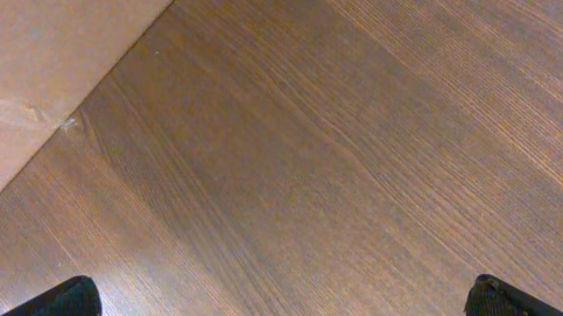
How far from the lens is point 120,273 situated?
0.388 m

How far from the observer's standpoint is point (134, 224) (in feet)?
1.288

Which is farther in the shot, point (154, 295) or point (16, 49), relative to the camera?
point (154, 295)

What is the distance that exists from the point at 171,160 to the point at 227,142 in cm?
6.2

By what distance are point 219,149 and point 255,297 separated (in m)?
0.149

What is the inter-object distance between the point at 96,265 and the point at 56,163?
121 millimetres

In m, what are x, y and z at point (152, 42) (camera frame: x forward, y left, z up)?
(0.418, 0.142, 0.127)

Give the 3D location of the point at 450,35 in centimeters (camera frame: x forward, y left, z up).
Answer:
(35.9, -16.2, 11.7)

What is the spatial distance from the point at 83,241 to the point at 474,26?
0.450 m

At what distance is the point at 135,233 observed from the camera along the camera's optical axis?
1.282 feet

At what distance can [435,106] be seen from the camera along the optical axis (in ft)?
1.156

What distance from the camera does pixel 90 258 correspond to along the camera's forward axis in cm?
39.7

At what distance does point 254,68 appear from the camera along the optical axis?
39.2 centimetres

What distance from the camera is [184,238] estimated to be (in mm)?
380

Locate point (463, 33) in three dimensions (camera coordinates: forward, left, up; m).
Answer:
(0.357, -0.174, 0.119)

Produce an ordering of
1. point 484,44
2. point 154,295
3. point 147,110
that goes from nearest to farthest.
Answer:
point 484,44, point 154,295, point 147,110

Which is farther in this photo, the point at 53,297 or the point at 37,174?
the point at 37,174

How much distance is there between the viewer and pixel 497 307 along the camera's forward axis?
0.267 ft

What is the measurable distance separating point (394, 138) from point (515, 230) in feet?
0.433

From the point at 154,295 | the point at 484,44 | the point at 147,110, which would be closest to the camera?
the point at 484,44

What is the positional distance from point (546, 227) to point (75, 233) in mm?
457

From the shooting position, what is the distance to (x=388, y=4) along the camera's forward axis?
375mm

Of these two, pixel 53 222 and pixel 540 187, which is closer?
pixel 540 187
